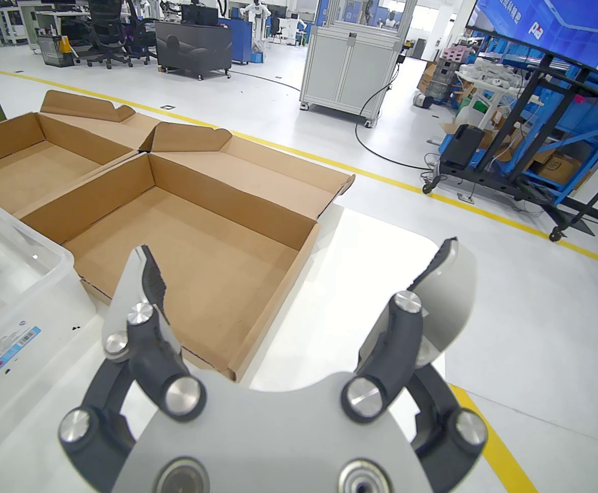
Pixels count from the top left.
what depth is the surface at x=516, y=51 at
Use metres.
Roughly 2.45 m
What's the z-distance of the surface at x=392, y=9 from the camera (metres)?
Roughly 2.62 m
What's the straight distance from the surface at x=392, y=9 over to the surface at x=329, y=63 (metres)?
Roughly 1.20 m
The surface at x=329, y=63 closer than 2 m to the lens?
No
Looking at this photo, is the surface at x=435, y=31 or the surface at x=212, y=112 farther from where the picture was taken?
The surface at x=435, y=31
